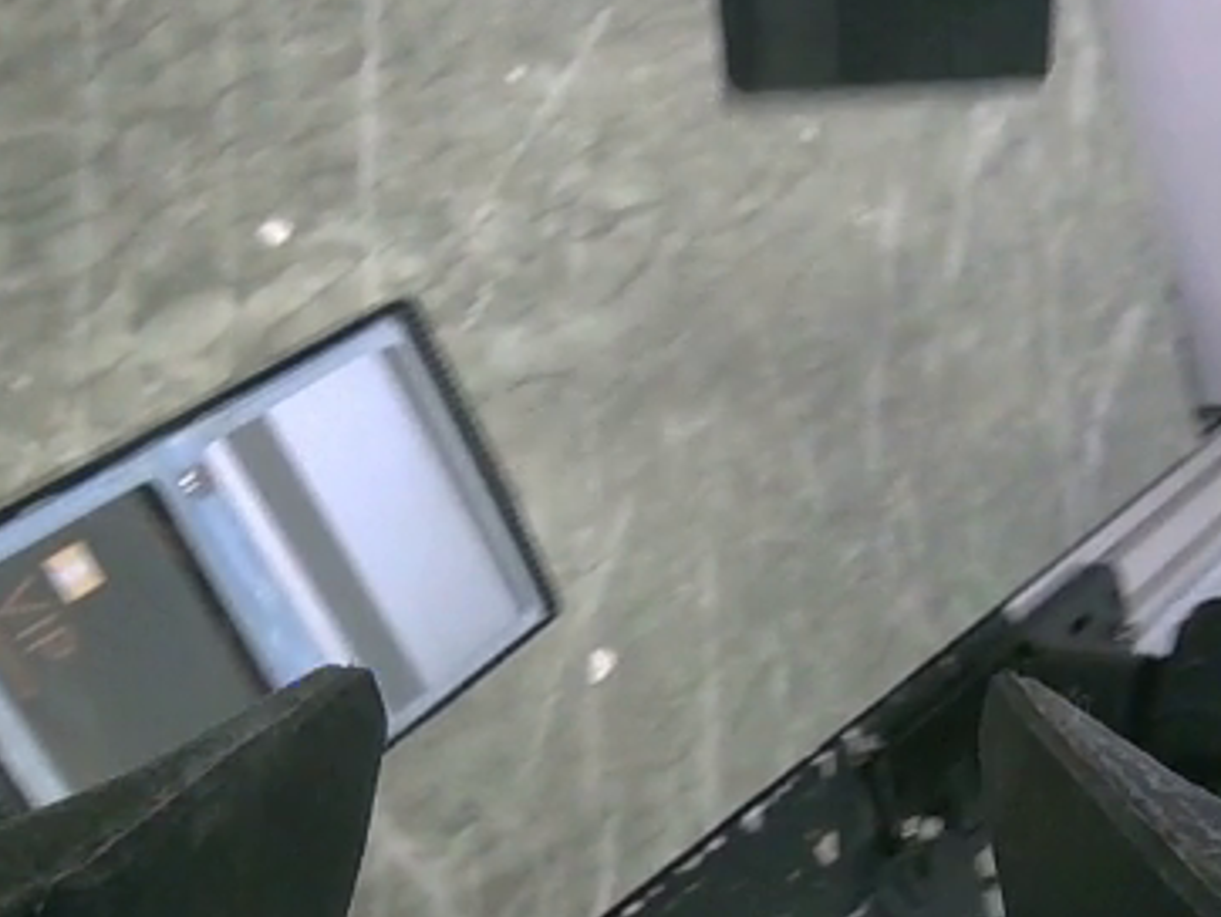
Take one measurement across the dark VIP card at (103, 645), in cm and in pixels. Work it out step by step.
Real size ≈ 4.8 cm
Opposite edges: (13, 699), (204, 586)
Apparent size = √((204 − 13)² + (699 − 586)²) = 222 px
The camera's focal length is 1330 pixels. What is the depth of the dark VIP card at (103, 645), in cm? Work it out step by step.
Distance from the camera = focal length × real size ÷ apparent size = 1330 × 4.8 ÷ 222 = 28.8 cm
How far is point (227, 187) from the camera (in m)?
0.332
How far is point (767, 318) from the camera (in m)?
0.473
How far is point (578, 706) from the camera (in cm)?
40.8
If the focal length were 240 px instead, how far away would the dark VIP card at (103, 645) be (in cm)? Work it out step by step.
Distance from the camera = focal length × real size ÷ apparent size = 240 × 4.8 ÷ 222 = 5.2 cm
